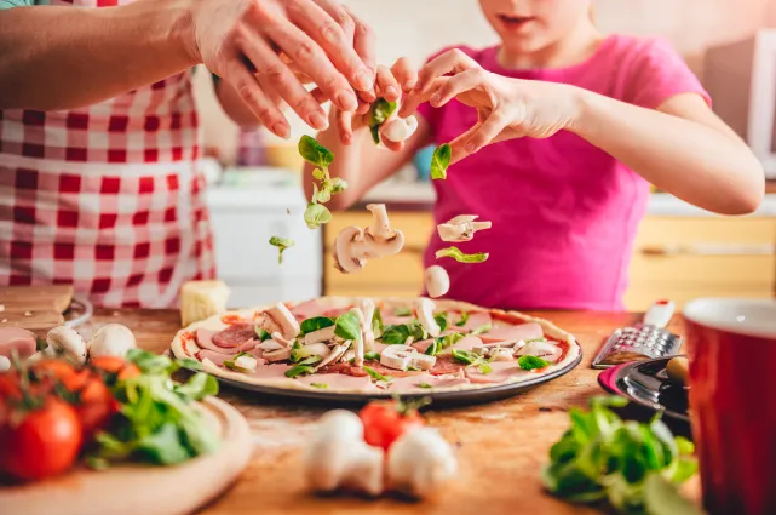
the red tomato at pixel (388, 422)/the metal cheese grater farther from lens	the metal cheese grater
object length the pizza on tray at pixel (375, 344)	33.1 centimetres
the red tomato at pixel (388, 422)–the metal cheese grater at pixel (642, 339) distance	33.6 centimetres
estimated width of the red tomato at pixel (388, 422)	3.5 centimetres
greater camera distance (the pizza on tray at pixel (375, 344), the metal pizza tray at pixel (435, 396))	the pizza on tray
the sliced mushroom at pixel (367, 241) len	5.6 centimetres
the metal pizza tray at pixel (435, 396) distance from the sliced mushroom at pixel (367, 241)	20.4 centimetres
